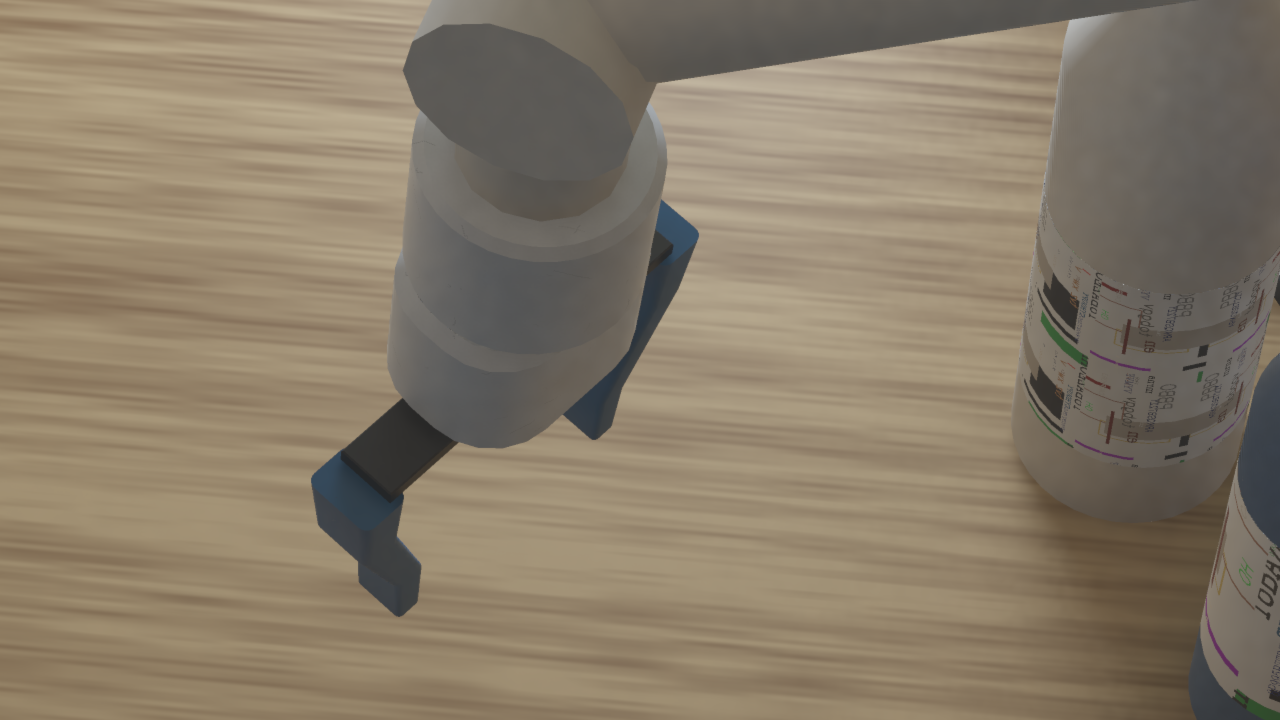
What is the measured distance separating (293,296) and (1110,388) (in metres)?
0.332

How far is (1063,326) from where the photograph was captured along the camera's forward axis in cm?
153.0

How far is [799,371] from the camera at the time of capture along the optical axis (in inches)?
64.92

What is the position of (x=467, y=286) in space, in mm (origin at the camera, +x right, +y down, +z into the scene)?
(-48, -20, 1185)

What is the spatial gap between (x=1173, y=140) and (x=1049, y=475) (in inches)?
9.00

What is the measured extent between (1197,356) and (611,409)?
0.839 ft

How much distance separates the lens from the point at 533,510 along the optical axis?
1615 millimetres

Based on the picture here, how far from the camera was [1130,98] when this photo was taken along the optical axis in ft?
4.642

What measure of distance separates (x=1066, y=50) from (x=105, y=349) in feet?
1.385

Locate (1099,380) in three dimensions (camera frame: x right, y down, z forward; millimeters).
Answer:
(166, 7, 1539)

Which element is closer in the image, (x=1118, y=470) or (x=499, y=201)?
(x=499, y=201)

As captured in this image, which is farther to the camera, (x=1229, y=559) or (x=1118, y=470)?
(x=1118, y=470)

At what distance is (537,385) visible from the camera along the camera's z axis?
1.227m

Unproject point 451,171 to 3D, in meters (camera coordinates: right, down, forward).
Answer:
(-0.052, -0.052, 1.172)

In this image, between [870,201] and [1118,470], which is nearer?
[1118,470]

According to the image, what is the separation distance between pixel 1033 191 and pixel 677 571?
0.225 metres

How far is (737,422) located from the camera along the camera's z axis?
163.6 centimetres

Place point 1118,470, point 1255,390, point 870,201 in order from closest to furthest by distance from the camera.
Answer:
point 1255,390 < point 1118,470 < point 870,201

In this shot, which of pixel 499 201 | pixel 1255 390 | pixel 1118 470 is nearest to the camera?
pixel 499 201

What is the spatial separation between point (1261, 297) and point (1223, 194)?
0.088 metres

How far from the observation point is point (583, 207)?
1166 mm

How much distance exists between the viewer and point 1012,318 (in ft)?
5.455

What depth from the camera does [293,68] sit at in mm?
1727
